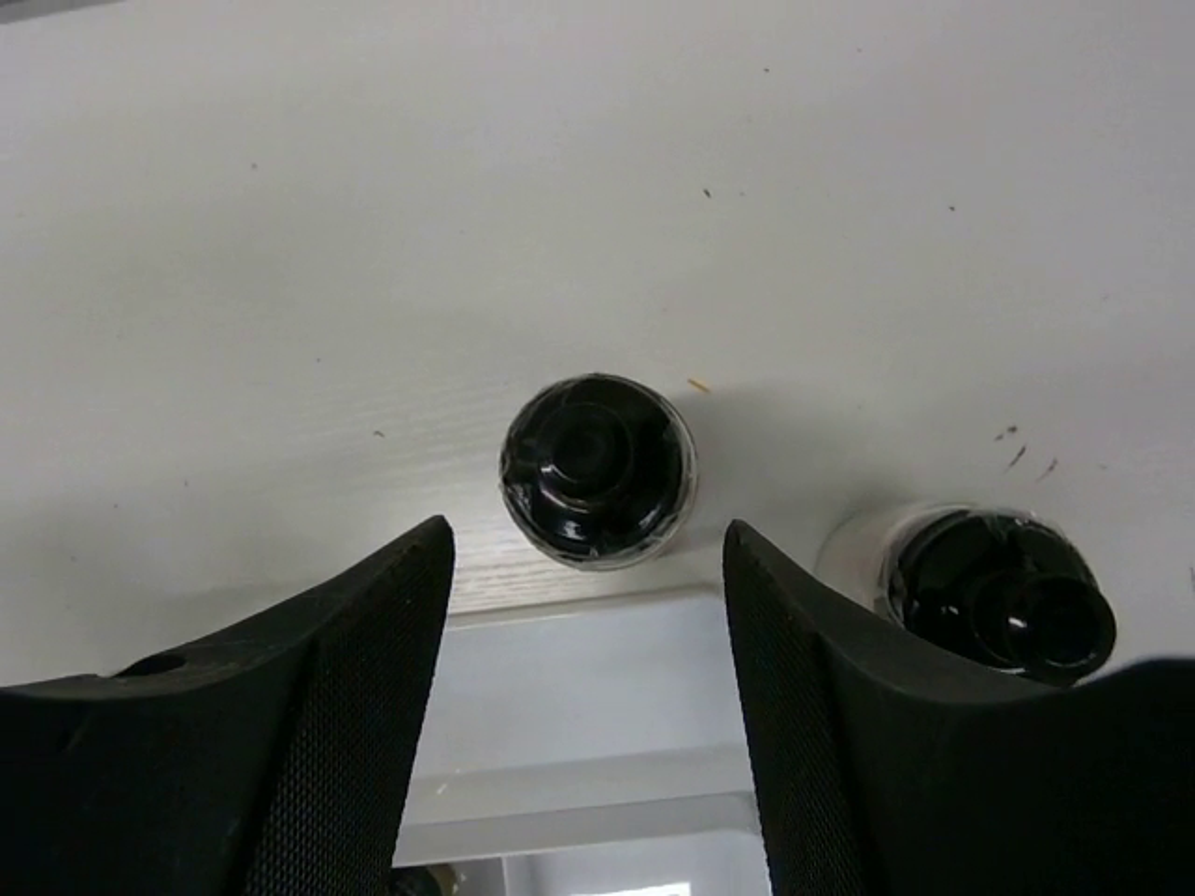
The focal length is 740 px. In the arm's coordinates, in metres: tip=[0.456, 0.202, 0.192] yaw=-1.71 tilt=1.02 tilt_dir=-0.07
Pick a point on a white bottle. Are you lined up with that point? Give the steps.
White bottle: pixel (990, 592)
Spot straight below the gripper: (620, 540)
Gap right in the picture ≈ 0.097 m
Gap up in the picture ≈ -0.014 m
Picture right, in the arm's axes = (cos(yaw), sin(yaw)) = (cos(-1.71), sin(-1.71)) = (-0.139, -0.990)
Picture up, in the arm's axes = (-sin(yaw), cos(yaw)) = (0.990, -0.139)
Move = gap right × picture right + gap up × picture up = 0.097 × (-0.139, -0.990) + (-0.014) × (0.990, -0.139) = (-0.027, -0.094) m
New position = tip + move = (0.456, 0.202) + (-0.027, -0.094) = (0.429, 0.108) m
Distance to move = √((-0.027)² + (-0.094)²) = 0.098 m
Lined up (within 0.02 m)? 0.098 ≥ 0.02, so no
